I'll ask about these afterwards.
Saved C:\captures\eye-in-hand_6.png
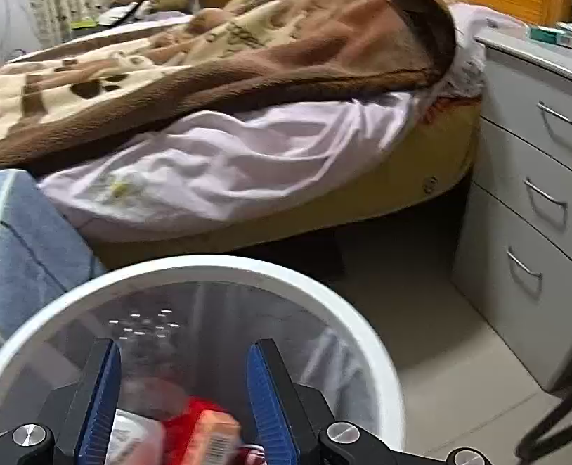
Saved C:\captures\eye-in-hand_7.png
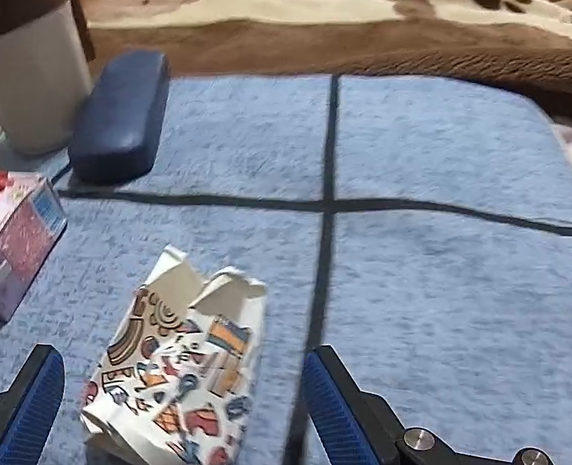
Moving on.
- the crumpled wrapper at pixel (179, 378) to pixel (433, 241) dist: 12.4 cm
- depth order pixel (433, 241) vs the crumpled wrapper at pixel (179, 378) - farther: pixel (433, 241)
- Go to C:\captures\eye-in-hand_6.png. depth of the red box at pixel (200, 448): 23.2 cm
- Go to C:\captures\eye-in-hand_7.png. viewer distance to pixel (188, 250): 19.1 cm
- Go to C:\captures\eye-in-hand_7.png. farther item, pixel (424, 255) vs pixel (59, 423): pixel (424, 255)
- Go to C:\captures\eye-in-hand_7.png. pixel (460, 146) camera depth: 23.4 cm
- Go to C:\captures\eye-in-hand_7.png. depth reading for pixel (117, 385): 12.1 cm
